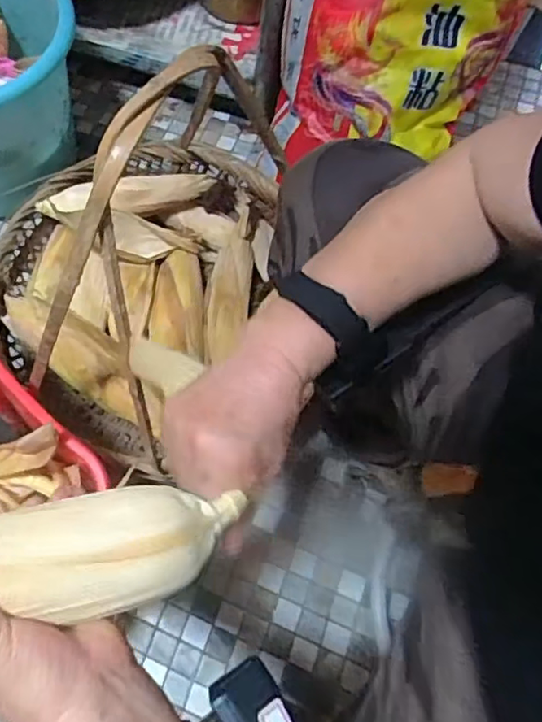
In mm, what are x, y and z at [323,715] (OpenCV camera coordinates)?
(42, 360, 688)

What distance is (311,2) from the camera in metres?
0.69

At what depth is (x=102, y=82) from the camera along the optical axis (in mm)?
970

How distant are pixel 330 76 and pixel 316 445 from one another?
465mm

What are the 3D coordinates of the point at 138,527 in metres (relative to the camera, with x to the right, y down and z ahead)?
(-0.069, 0.080, 0.302)

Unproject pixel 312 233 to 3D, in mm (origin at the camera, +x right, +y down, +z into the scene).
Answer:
(29, -107, 487)

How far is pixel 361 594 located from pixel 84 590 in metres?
0.52

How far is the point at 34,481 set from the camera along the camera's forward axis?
61.0cm

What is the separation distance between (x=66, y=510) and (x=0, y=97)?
55.1 cm

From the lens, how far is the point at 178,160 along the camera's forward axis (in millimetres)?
814

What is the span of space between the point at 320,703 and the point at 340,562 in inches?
5.72

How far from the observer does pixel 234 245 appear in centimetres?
81.2

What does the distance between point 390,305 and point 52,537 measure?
252mm

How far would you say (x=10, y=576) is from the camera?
277 mm

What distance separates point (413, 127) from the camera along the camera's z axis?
29.99 inches

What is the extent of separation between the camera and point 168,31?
2.979ft

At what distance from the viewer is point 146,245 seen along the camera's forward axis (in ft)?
2.59

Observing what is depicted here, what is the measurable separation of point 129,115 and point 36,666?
0.35 meters
